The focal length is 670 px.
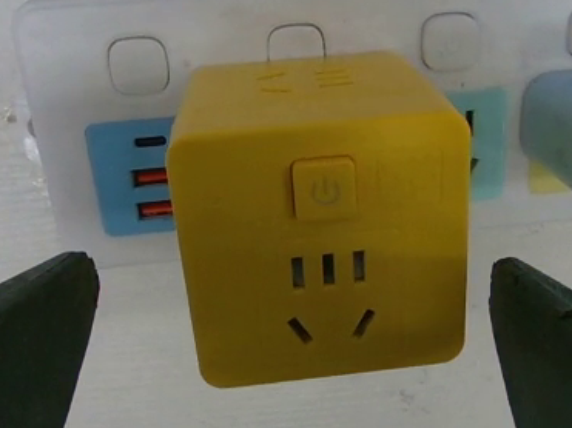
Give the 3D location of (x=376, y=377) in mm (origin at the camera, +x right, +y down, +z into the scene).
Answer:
(36, 64, 262)

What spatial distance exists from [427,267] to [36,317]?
0.251 ft

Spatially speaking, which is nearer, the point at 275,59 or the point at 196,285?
the point at 196,285

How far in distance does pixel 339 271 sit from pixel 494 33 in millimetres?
88

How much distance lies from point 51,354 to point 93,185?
72 millimetres

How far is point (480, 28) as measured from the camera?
0.179 m

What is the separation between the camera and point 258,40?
0.181 metres

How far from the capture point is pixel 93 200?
0.195 m

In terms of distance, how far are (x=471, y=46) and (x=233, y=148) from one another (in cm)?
8.8

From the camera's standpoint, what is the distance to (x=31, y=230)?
22.6 centimetres

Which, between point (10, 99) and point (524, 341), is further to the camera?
point (10, 99)

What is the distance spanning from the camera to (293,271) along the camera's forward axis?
0.137 m

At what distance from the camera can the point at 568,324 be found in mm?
101

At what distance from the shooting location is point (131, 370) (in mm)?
252

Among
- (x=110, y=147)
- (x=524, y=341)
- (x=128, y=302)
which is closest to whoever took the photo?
(x=524, y=341)

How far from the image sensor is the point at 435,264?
0.138 metres

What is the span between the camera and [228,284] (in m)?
0.136

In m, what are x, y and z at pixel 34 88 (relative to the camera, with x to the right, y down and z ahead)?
(-0.069, -0.035, 0.186)

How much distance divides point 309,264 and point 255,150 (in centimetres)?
2.6

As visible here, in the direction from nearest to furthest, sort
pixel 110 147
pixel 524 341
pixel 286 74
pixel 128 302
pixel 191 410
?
pixel 524 341 < pixel 286 74 < pixel 110 147 < pixel 128 302 < pixel 191 410

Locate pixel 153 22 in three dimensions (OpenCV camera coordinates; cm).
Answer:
(-3.6, -5.3, 18.4)

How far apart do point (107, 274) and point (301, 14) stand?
11.5 centimetres

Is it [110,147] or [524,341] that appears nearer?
[524,341]
